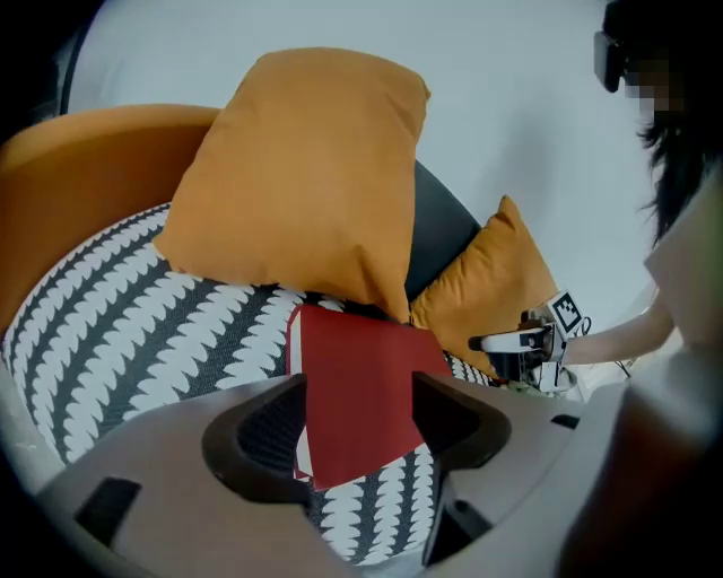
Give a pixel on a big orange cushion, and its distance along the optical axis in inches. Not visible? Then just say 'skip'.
[301, 169], 5 in

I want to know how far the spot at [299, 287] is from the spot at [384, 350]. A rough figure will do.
about 5 in

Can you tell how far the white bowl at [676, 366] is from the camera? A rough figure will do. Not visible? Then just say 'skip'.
skip

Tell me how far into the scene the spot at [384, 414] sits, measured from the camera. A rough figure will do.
about 6 in

